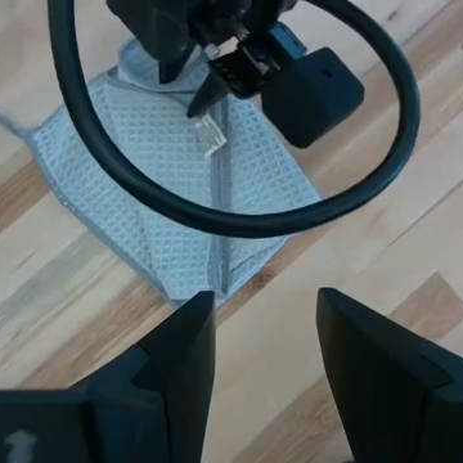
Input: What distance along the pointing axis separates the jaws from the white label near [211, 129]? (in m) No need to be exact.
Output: 0.25 m.
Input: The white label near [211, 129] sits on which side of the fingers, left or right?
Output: Left.
